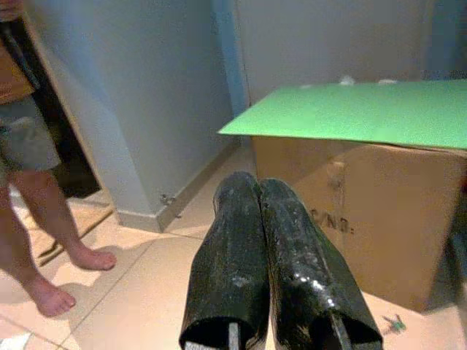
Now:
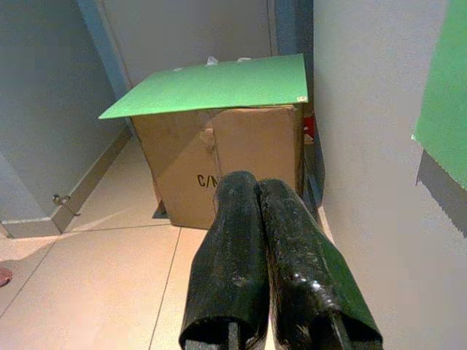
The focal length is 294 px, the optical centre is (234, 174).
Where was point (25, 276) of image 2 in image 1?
[125, 267]
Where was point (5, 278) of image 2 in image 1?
[110, 264]
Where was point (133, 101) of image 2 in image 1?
[255, 119]
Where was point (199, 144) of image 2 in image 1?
[322, 177]
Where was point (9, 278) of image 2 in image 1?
[113, 264]
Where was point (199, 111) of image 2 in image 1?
[331, 141]
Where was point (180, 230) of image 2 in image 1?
hidden
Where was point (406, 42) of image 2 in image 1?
out of view
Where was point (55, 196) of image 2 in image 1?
[163, 196]
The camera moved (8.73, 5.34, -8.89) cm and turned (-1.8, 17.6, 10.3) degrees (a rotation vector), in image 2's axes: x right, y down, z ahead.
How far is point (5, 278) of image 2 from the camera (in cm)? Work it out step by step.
Same point in image 1: (110, 264)
Lens distortion: small
Without the rotation = (110, 264) rotated by (1.8, -17.6, -10.3) degrees = (9, 304)
Disparity in y = 304 - 278 = 26 px
Pixels from centre = 304 - 174 = 130 px
Depth = (focal length · move down - pixels from centre · move ahead) / disparity = (294 · 5.34 - 130 · (-8.89)) / 26 = (1569.96 - (-1155.7)) / 26 = 2725.66 / 26 = 104.8 cm
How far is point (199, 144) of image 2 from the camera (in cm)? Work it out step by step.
Same point in image 1: (322, 177)
Lens distortion: small
Without the rotation = (322, 177) rotated by (1.8, -17.6, -10.3) degrees = (228, 161)
Disparity in x = 228 - 199 = 29 px
Pixels from centre = 228 - 234 = -6 px
Depth = (focal length · move right - pixels from centre · move ahead) / disparity = (294 · 8.73 - (-6) · (-8.89)) / 29 = (2566.62 - 53.34) / 29 = 2513.28 / 29 = 86.7 cm
